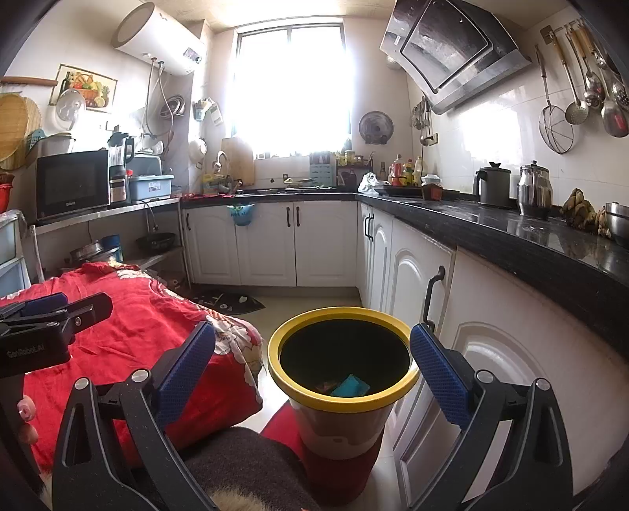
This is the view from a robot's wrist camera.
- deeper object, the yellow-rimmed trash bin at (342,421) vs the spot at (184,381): the yellow-rimmed trash bin at (342,421)
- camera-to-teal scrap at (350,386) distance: 42.3 cm
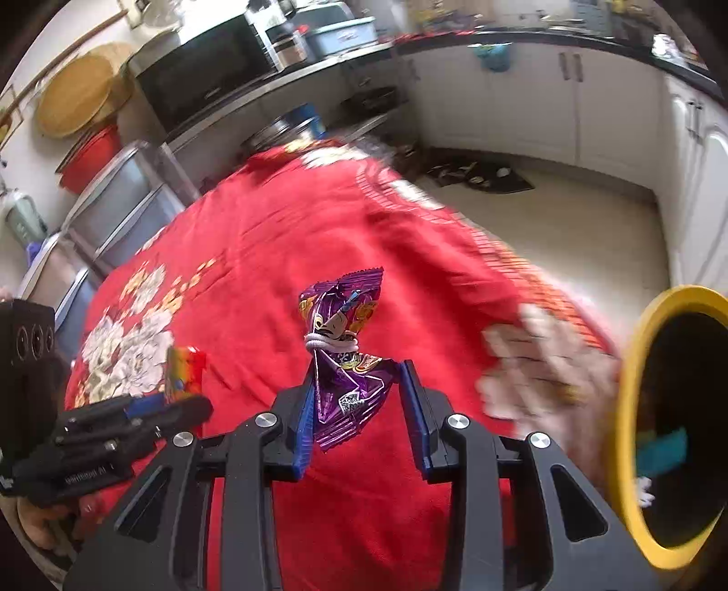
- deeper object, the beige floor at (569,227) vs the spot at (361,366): the beige floor at (569,227)
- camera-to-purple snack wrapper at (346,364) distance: 10.9 cm
